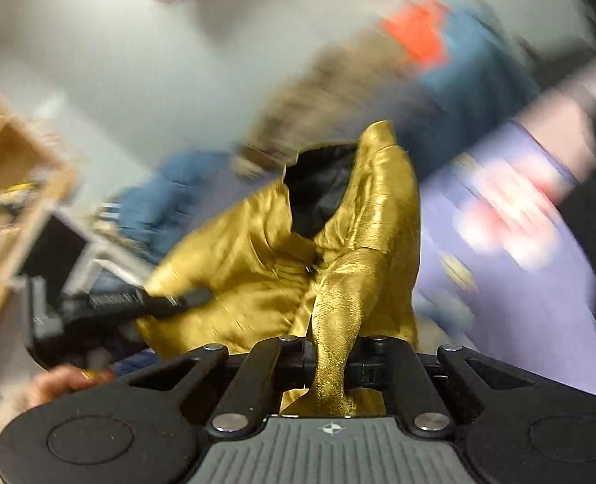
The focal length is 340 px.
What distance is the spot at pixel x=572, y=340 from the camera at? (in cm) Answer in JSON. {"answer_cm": 21.6}
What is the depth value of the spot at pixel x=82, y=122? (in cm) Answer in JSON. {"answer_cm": 210.1}
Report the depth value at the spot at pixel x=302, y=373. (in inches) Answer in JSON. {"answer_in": 3.6}
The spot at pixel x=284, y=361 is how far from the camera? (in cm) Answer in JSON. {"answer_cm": 9.3}
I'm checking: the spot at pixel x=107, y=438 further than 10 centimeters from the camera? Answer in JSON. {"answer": false}
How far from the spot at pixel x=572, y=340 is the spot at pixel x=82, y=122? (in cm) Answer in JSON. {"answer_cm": 282.4}
